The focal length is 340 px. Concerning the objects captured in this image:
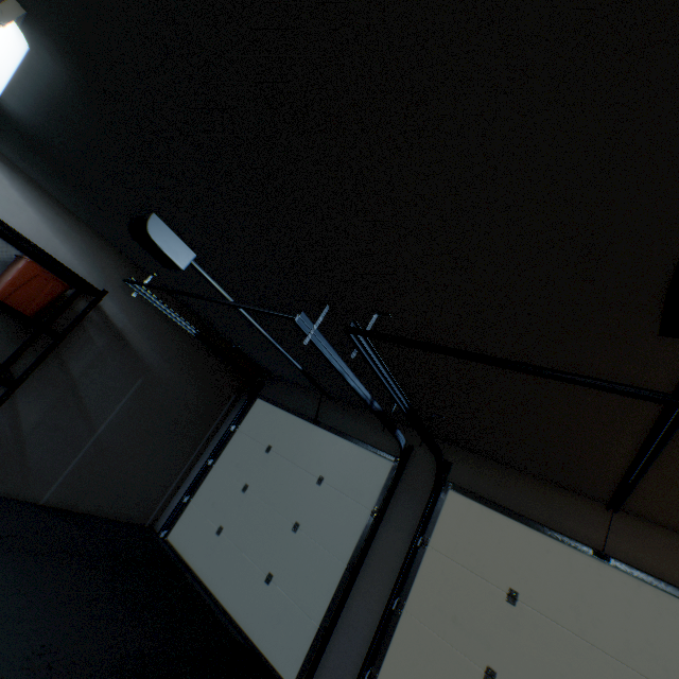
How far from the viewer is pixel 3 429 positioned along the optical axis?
123 inches

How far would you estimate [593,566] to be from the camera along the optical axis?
8.09 feet

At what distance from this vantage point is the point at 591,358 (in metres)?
1.33

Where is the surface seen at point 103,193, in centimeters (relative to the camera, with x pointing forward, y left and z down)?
(243, 169, -104)

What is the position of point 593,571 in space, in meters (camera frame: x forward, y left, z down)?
(2.45, -1.84, 1.68)

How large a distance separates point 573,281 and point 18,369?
4.24 meters

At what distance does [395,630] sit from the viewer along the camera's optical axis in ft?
9.01

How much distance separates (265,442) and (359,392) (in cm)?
236

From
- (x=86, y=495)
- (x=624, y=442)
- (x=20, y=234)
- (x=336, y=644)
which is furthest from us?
(x=86, y=495)

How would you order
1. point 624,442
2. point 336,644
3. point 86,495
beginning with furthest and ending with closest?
1. point 86,495
2. point 336,644
3. point 624,442

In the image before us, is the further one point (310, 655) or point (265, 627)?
point (265, 627)

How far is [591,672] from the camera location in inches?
86.5

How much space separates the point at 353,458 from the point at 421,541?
1.05 m

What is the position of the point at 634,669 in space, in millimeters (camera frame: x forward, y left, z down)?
(2127, -1851, 2070)

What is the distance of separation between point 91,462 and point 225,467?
4.80 feet

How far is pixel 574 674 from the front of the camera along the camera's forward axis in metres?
2.22

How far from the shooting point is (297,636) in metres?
3.02

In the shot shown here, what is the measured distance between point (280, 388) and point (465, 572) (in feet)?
10.0

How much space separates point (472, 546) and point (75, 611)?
3.00 m

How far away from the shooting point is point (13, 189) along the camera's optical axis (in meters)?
2.87

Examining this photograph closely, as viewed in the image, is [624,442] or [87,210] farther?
[87,210]

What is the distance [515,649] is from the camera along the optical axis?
94.5 inches
